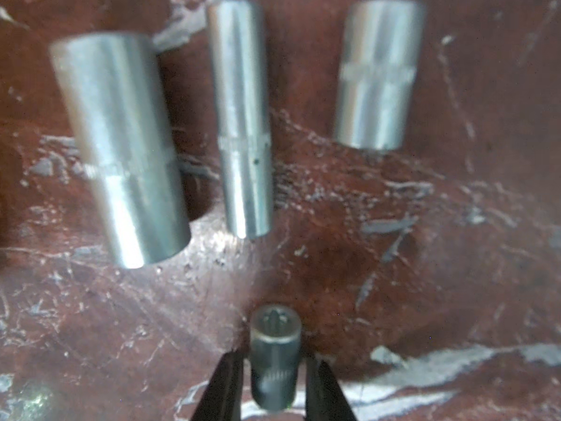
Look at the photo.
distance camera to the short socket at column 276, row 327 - 86 millimeters
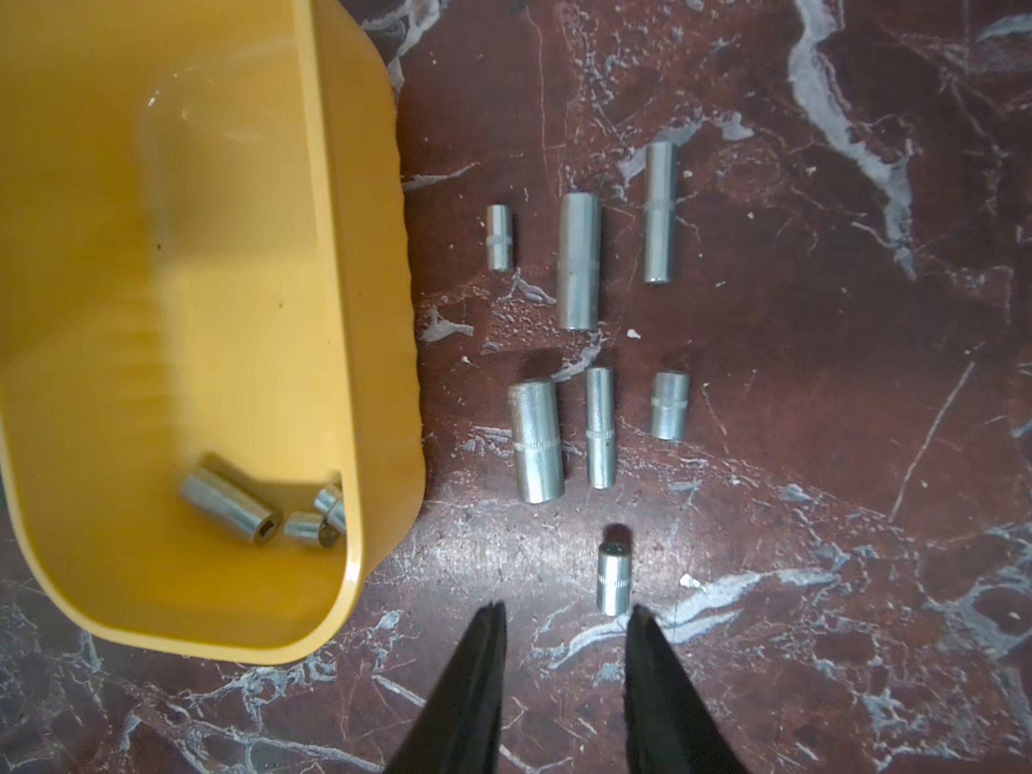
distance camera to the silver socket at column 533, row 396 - 174 millimeters
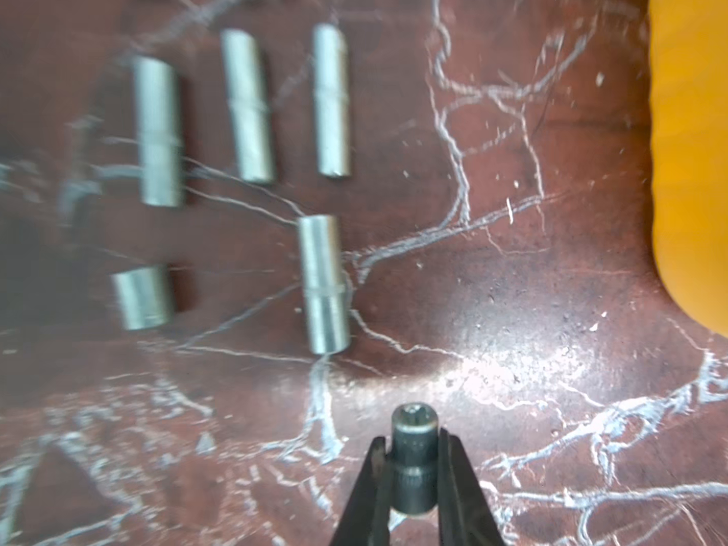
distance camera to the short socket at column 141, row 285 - 120 millimeters
